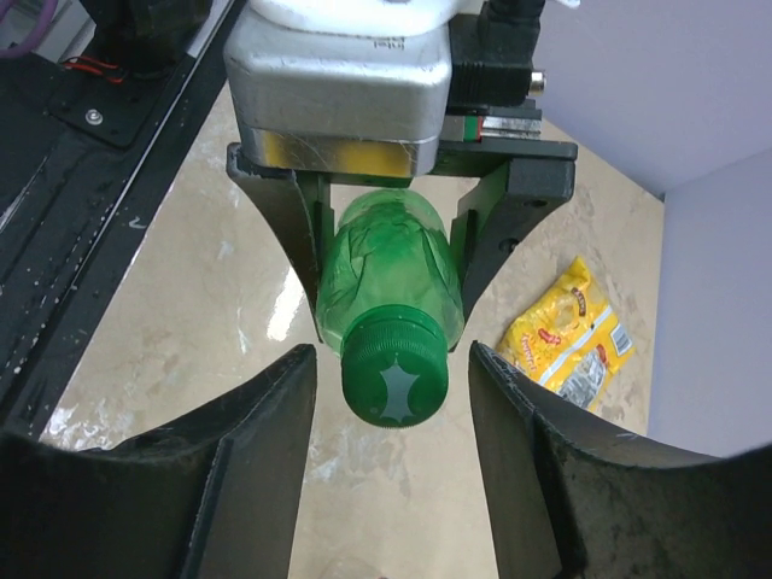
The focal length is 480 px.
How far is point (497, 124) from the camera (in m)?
0.15
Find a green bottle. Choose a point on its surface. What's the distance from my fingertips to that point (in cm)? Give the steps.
Where the fingertips would meet: pixel (391, 354), depth: about 14.9 cm
Green bottle: pixel (390, 313), depth: about 13.9 cm
Forward = object depth - fingertip depth = 13.9 - 14.9 = -1.0 cm
Right of the fingertips: about 0.0 cm
Down from the fingertips: about -1.3 cm
Straight-line distance = sqrt(forward^2 + right^2 + down^2) = sqrt((-1.0)^2 + 0.0^2 + (-1.3)^2) = 1.6 cm
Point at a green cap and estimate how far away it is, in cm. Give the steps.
Location: (395, 344)
Edge pixels: (395, 305), (395, 426)
Span in pixels = 426 - 305 = 121 px
Actual span: about 3.4 cm
Distance from the camera = focal length * actual span / span in pixels = 480 * 3.4 / 121 = 13.5 cm
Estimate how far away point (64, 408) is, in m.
0.38
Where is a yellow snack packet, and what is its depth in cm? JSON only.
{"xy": [569, 343], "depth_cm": 61.6}
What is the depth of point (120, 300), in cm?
41.7
